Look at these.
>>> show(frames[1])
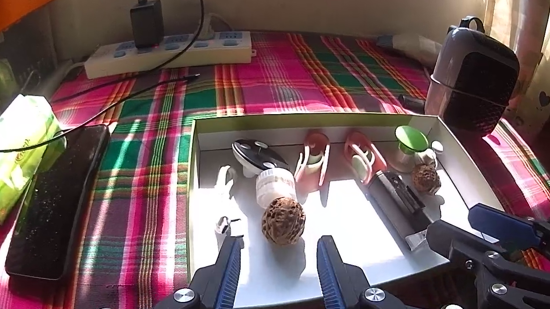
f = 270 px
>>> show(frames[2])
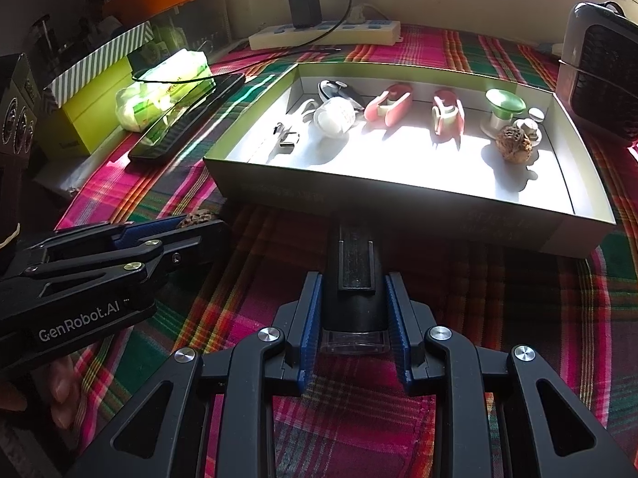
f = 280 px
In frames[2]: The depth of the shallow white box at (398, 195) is 0.13 m.
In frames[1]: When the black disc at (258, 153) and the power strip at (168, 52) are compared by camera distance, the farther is the power strip.
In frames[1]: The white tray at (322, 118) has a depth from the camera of 0.23 m.
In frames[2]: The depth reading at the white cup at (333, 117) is 0.20 m.
